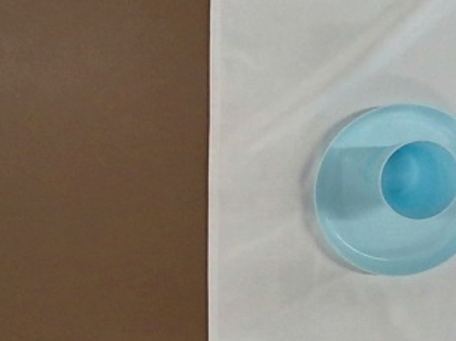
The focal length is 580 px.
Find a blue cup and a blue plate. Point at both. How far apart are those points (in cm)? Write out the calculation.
Blue cup: at (418, 180), depth ≈ 60.6 cm
Blue plate: at (353, 231), depth ≈ 62.9 cm
Gap in the image plane ≈ 8.1 cm
Depth gap = 62.9 − 60.6 = 2.3 cm
Distance = √(gap in the image plane² + depth gap²) = √(8.1² + 2.3²) = 8.4 cm
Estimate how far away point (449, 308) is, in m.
0.648
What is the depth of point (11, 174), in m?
0.633
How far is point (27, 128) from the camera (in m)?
0.624
